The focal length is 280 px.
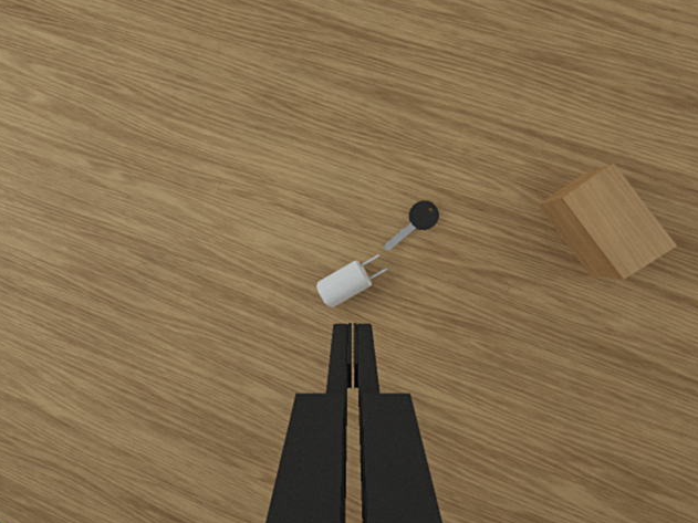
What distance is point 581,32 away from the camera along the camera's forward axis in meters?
0.220

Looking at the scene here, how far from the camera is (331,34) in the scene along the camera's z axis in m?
0.240

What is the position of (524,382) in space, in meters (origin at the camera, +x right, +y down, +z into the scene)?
(0.145, 0.100, 0.233)

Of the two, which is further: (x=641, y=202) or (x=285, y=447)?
(x=641, y=202)

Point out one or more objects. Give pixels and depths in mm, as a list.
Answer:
- key (417, 221): 234 mm
- block (606, 223): 194 mm
- plug (345, 283): 223 mm

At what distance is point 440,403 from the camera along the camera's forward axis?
0.241 meters

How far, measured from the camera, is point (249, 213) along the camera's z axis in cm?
25.3

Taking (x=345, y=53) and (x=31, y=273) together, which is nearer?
(x=345, y=53)

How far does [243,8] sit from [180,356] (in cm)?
31.8

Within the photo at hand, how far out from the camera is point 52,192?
0.898 feet

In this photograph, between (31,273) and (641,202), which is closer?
(641,202)

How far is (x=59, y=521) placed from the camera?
0.935 feet

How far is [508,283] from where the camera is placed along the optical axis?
23.2cm

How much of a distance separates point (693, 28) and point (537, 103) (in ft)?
0.390

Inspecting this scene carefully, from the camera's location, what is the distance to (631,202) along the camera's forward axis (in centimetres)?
19.2

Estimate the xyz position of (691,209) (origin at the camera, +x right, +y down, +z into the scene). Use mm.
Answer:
(261, -39, 216)

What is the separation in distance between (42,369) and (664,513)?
0.566 m

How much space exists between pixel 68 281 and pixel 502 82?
1.417 feet
